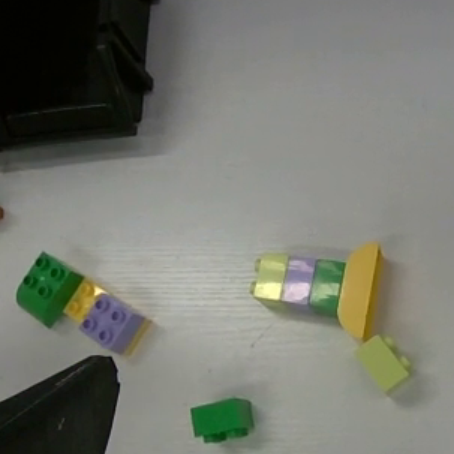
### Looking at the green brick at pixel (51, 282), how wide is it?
3.5 cm

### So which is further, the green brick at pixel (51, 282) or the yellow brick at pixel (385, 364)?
the green brick

